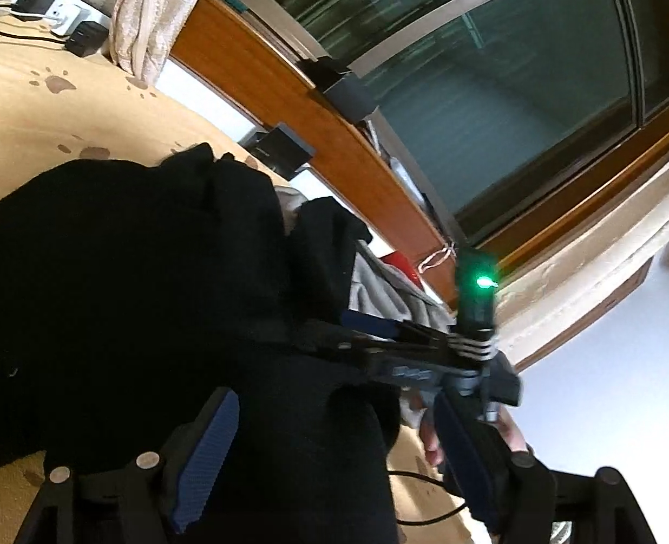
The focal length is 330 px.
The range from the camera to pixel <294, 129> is 54 centimetres.
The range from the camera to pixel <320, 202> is 48 centimetres.
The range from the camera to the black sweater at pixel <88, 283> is 16 centimetres.
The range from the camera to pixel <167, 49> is 36 centimetres.
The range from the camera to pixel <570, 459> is 166 centimetres.
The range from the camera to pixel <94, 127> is 25 centimetres.
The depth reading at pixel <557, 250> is 93 centimetres.
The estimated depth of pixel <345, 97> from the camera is 49 centimetres.
